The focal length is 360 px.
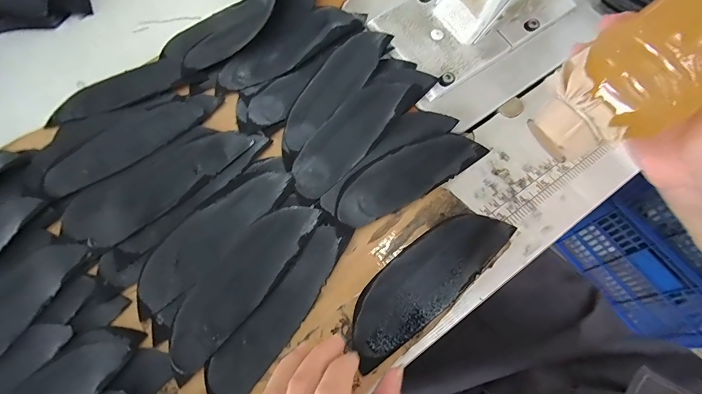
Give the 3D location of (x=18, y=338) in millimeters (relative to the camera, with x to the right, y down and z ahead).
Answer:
(-232, 99, 248)

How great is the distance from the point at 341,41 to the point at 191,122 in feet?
0.520

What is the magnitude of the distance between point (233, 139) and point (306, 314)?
16.2 centimetres

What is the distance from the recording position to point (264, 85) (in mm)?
334

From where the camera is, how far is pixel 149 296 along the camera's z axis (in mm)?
262

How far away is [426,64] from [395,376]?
0.262m

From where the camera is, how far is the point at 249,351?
24.6 centimetres

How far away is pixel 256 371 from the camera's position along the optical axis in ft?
0.794

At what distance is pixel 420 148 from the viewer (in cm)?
31.1

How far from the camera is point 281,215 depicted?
28.5 centimetres

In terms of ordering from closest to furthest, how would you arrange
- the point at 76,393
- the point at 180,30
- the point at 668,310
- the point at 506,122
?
the point at 76,393
the point at 506,122
the point at 180,30
the point at 668,310

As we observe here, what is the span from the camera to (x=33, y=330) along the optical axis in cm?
25.3

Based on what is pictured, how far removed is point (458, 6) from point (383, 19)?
0.069m

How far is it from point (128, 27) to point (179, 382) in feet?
1.194

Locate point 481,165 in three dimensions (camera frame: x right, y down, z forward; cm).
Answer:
(11.3, -2.7, 31.0)

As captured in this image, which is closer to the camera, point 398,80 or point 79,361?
point 79,361

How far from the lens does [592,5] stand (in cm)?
37.5

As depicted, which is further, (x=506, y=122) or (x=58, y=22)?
(x=58, y=22)

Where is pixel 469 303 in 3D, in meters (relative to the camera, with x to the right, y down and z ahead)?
(0.088, 0.079, 0.265)

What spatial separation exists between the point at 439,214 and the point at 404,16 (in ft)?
0.651

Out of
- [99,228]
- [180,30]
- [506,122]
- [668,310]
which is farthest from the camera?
[668,310]

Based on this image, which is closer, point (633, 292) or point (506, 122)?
point (506, 122)

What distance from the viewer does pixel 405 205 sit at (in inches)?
11.41
